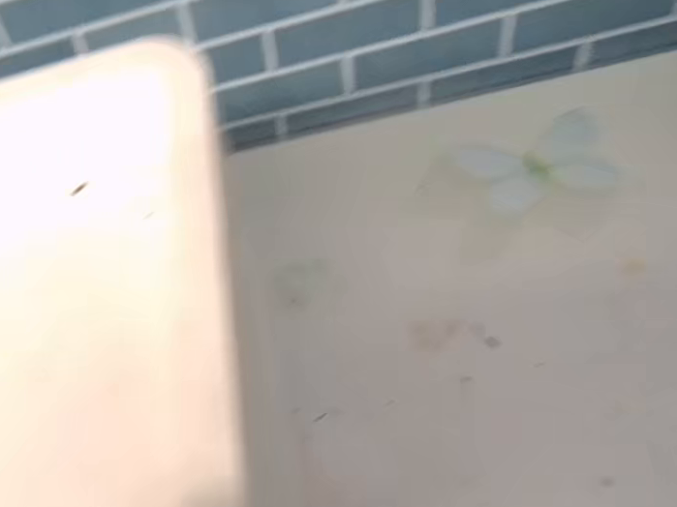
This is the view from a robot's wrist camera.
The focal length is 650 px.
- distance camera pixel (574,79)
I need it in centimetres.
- Approx. 64.0 cm
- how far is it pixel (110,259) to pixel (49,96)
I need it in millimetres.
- Approx. 64 mm
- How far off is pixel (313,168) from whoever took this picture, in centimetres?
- Approx. 60.1 cm
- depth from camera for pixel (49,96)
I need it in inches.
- Approx. 8.9 in
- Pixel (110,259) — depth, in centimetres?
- Approx. 21.4 cm
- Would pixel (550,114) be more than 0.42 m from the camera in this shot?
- Yep
